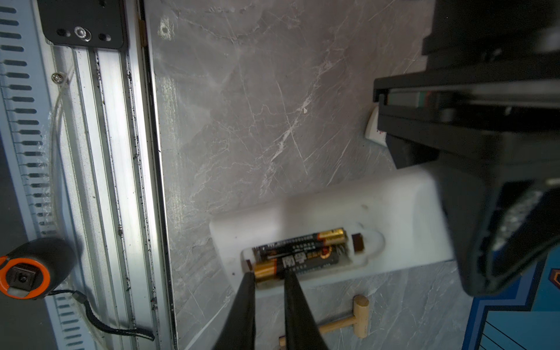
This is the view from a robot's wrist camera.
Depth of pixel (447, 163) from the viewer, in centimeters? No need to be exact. Pixel (447, 163) sits about 7 centimeters away.
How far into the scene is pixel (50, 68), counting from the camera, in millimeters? Depth: 205 millimeters.
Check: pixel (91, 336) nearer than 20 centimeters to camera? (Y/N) N.
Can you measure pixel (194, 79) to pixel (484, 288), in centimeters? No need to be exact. About 30 centimeters apart.
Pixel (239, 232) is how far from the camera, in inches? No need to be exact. Close to 4 inches.
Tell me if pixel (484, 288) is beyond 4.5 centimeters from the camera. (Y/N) Y.
